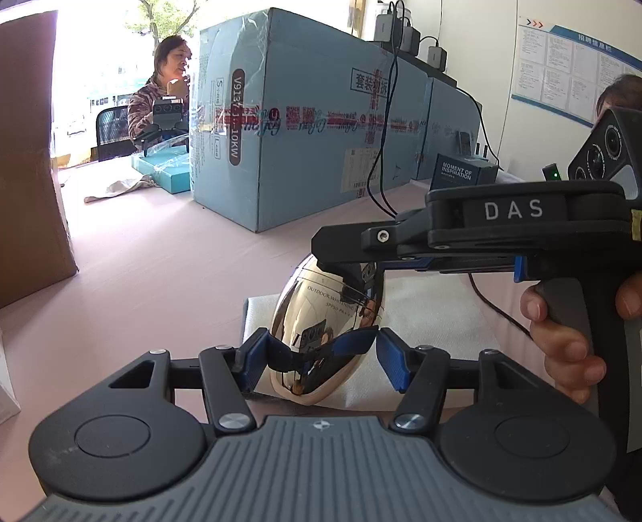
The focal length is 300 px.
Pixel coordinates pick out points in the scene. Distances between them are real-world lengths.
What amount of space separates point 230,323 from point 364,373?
0.375 ft

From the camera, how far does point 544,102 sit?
1573mm

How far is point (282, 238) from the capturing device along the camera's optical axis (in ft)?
1.216

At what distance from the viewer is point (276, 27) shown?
0.251 m

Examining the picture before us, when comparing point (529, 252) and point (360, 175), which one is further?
point (360, 175)

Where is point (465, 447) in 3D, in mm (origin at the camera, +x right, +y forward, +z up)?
(30, 48, -38)

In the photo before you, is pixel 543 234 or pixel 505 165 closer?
pixel 543 234

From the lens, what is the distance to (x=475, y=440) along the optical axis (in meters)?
0.050

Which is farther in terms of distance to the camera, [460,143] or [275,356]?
[460,143]

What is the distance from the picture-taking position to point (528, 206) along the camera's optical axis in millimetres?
77

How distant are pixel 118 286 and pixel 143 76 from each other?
350.2 centimetres

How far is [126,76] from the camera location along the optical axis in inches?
89.56

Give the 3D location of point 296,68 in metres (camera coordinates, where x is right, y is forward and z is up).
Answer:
(-0.030, 0.303, 0.230)

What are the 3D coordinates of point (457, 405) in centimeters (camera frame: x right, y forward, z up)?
(9.5, 17.7, -10.0)

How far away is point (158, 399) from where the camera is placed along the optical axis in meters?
0.063

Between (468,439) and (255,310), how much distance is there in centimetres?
17.2

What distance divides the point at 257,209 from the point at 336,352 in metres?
0.260

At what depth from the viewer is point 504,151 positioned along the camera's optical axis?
194.2 cm

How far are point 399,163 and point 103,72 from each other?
3364 mm

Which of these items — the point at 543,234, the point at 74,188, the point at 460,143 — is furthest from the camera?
the point at 460,143

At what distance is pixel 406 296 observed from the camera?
0.291m

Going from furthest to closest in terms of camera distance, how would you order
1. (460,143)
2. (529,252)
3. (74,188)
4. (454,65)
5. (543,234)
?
1. (454,65)
2. (460,143)
3. (74,188)
4. (529,252)
5. (543,234)

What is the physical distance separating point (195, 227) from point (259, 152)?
0.134 metres
